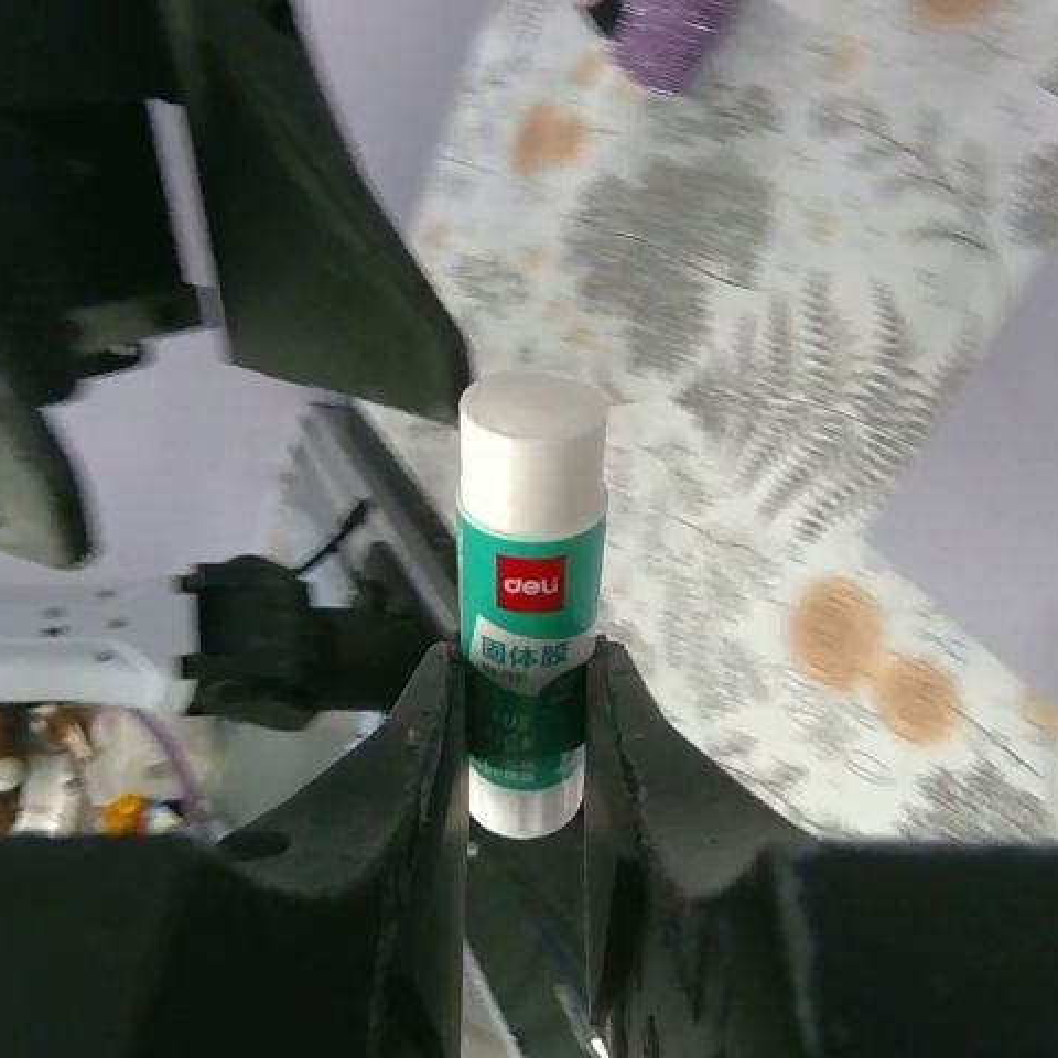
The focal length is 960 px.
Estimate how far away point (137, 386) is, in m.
0.751
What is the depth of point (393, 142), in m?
0.741
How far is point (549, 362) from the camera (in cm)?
52.3
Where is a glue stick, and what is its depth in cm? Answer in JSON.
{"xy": [534, 417], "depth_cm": 11.1}
